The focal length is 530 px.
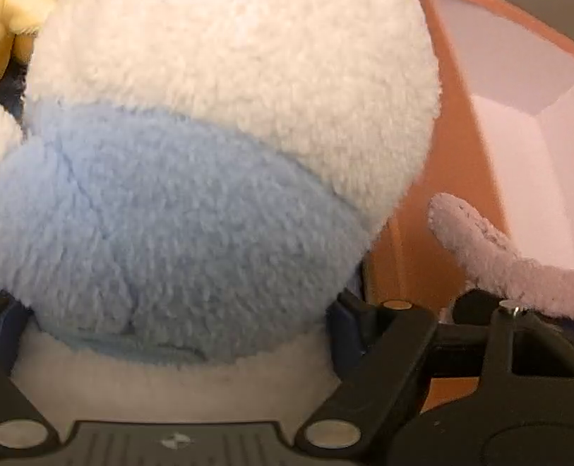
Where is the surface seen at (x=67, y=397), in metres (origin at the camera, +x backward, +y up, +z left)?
(-0.093, -0.033, 0.041)

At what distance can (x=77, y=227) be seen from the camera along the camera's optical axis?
82 mm

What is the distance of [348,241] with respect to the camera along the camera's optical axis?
0.319 ft

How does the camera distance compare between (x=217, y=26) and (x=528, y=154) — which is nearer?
(x=217, y=26)

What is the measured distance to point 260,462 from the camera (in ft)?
0.20

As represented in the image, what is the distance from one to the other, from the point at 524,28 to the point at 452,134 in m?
0.23

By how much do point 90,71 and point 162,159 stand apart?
0.063 ft

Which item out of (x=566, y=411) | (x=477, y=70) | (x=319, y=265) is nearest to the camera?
(x=566, y=411)

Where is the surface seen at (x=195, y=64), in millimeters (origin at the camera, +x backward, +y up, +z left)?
(-77, 26, 14)

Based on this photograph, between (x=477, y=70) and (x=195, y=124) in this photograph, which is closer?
(x=195, y=124)

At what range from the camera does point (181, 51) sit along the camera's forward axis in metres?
0.08

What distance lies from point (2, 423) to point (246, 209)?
0.162 ft

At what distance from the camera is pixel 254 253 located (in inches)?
3.45

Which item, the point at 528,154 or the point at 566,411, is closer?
the point at 566,411

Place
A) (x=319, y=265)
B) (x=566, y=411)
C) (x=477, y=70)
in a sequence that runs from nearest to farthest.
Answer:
(x=566, y=411)
(x=319, y=265)
(x=477, y=70)

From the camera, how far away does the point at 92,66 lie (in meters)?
0.08

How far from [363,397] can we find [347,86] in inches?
1.95

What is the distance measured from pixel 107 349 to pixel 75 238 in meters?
0.03

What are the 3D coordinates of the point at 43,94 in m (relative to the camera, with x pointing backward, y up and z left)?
(-0.083, 0.024, 0.042)

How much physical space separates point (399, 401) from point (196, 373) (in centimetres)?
4.1

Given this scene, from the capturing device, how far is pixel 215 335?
0.10 m

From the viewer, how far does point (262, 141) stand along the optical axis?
8.3 centimetres

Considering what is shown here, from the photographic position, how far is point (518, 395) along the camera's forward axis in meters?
0.07
